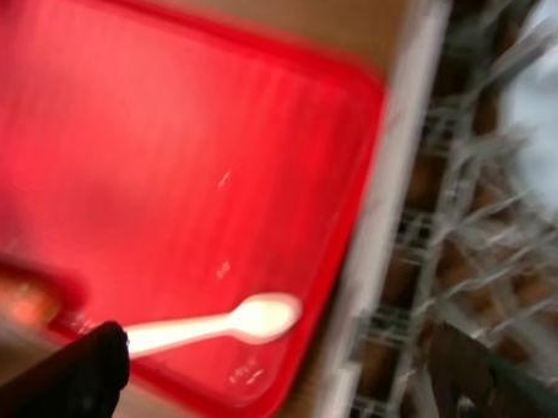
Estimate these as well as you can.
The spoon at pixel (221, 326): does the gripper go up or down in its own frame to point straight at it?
It's down in the gripper's frame.

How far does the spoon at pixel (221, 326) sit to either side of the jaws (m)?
Probably 0.047 metres to the left.

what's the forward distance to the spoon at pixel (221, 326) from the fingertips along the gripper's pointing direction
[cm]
18.0 centimetres in the pointing direction.

